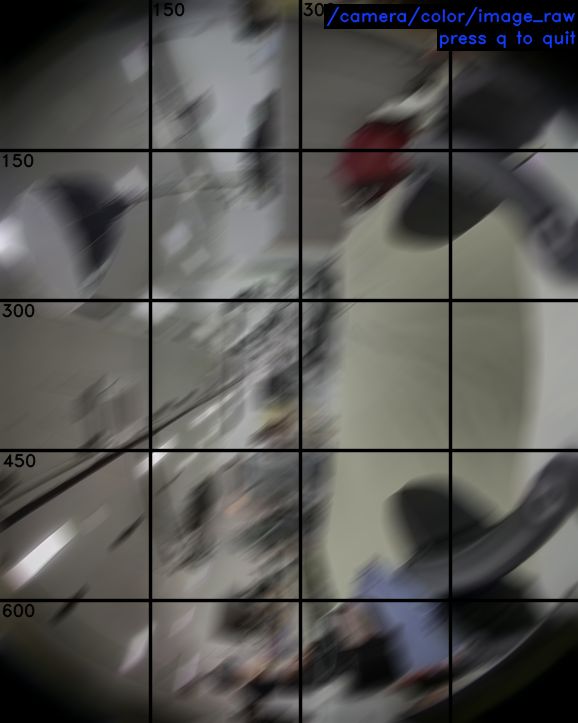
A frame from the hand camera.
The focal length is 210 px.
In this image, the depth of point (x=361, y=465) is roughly 0.66 m.
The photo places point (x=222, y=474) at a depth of 6.22 m.
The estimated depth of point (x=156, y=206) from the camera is 4.72 m.
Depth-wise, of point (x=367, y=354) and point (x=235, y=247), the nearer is point (x=367, y=354).
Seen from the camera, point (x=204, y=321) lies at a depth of 6.98 m.
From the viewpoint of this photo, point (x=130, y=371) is 4.89 m away.
